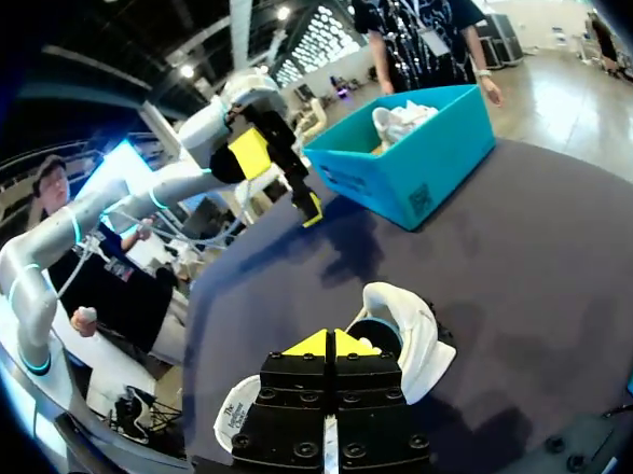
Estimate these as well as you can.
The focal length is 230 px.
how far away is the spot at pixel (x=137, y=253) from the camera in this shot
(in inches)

112.0 inches

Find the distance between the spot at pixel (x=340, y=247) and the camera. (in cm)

43.1 centimetres

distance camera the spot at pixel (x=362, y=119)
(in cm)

59.5 centimetres

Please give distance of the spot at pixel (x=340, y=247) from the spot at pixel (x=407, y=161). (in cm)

20.8 centimetres

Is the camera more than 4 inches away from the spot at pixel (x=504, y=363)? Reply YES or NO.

YES

